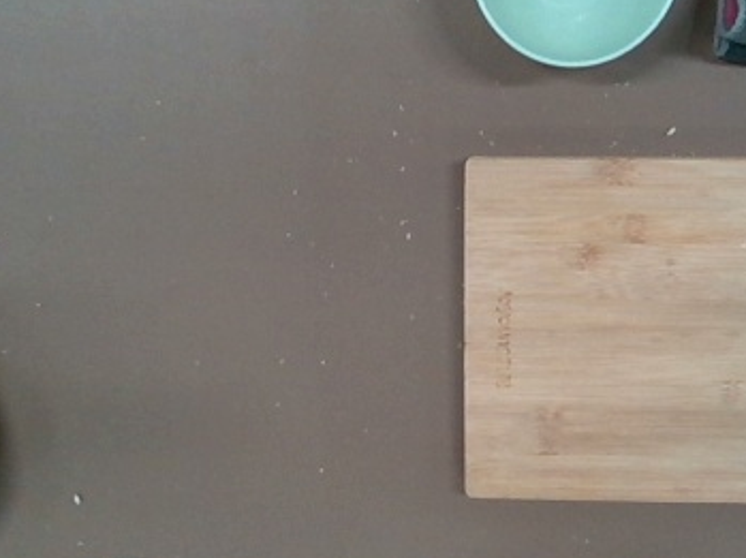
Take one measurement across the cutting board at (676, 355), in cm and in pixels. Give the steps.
Physical size: about 23.7 cm
Edge pixels: (676, 159), (676, 501)
Size in the image = 501 - 159 = 342 px
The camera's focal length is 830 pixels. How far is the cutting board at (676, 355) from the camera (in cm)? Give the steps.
Depth = focal length * physical size / size in the image = 830 * 23.7 / 342 = 57.5 cm
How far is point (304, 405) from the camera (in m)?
0.591
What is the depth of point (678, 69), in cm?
52.6
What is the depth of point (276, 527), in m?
0.614
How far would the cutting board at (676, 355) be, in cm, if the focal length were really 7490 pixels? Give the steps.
Depth = focal length * physical size / size in the image = 7490 * 23.7 / 342 = 519.0 cm
